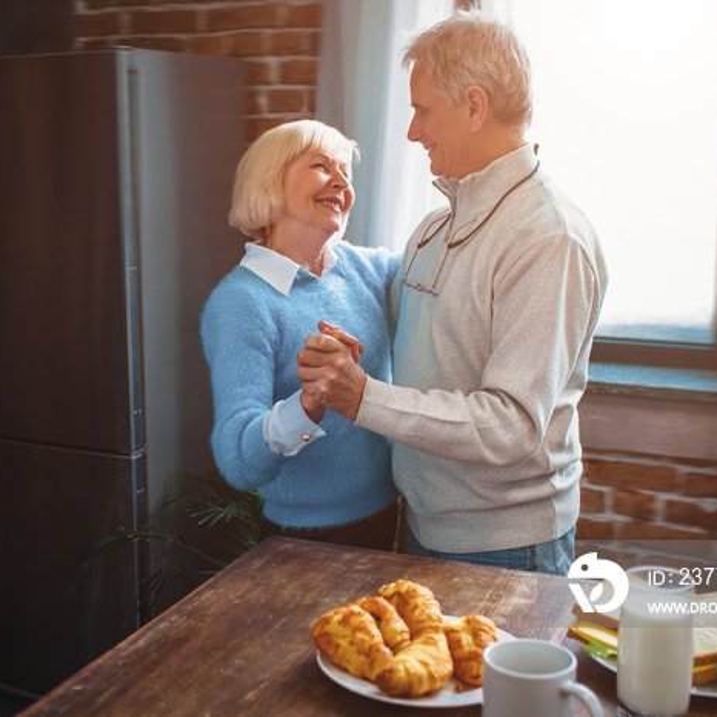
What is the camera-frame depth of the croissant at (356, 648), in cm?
111.2
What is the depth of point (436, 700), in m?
1.057
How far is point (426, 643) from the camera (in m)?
1.076
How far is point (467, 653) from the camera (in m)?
1.103
